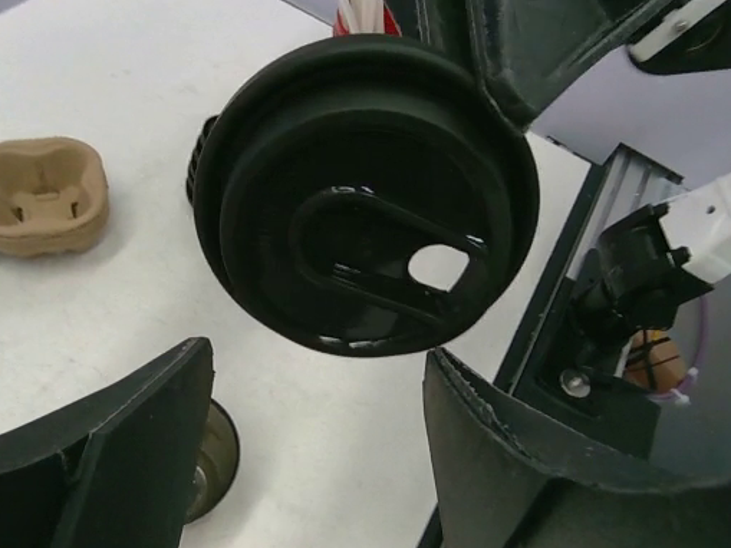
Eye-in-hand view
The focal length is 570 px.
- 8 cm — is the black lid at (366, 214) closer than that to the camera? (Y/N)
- N
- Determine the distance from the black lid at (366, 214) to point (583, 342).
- approx. 48.8 cm
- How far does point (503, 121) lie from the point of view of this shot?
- approx. 12.8 cm
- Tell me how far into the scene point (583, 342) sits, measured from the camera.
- approx. 56.7 cm
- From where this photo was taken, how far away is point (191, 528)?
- approx. 40.4 cm
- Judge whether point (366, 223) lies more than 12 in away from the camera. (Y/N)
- N
